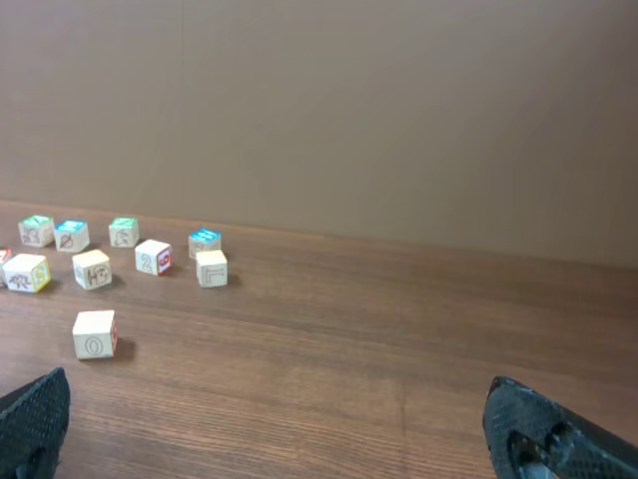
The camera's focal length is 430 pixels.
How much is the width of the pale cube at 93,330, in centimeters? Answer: roughly 3.4 cm
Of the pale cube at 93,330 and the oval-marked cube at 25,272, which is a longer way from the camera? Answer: The oval-marked cube is further away.
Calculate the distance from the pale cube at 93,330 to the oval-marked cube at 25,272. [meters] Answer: Close to 0.145 m.
